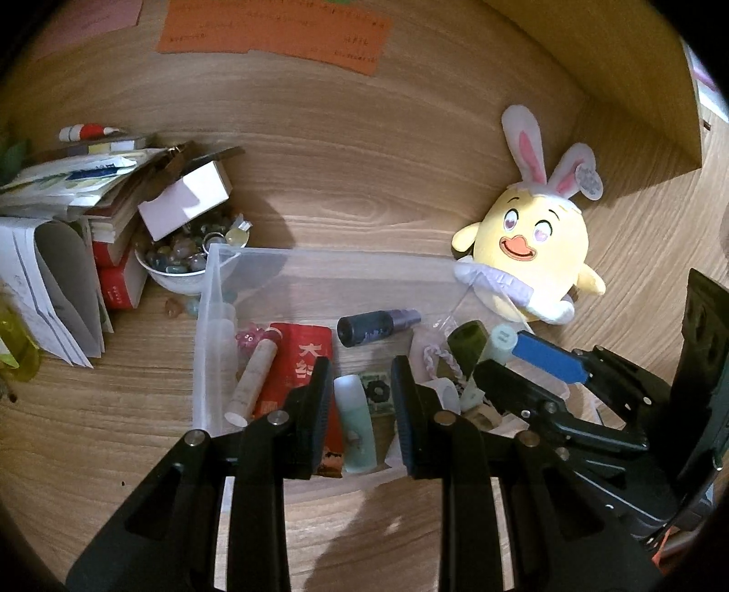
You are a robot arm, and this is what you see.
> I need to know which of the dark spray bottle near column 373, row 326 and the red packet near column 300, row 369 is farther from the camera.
The dark spray bottle is farther.
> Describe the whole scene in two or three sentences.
A clear plastic bin holding assorted small items, including a red packet and several small containers, sits on a wood-grain surface. Behind it are a plush toy with bunny ears, a bowl of small beads or stones, and a stack of books and papers. Black gripper parts reach in from the bottom and right of the view.
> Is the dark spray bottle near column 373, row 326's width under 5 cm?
Yes.
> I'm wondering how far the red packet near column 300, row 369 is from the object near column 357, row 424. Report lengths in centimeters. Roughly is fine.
Roughly 6 cm in a straight line.
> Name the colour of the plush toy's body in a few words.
Pale yellow.
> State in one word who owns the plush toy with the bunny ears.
Unknown; the photo can't show who owns it.
